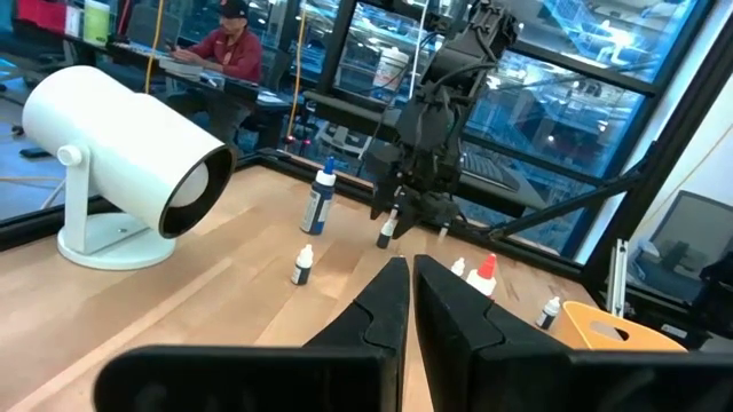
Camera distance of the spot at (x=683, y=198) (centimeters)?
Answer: 238.1
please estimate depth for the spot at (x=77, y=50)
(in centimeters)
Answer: 223.0
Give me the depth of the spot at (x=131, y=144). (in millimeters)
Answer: 312
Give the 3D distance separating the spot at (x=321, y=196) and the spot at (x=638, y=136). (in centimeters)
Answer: 333.4
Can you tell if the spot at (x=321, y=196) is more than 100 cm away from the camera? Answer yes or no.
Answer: No
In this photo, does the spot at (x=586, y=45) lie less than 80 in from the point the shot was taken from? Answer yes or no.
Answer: No
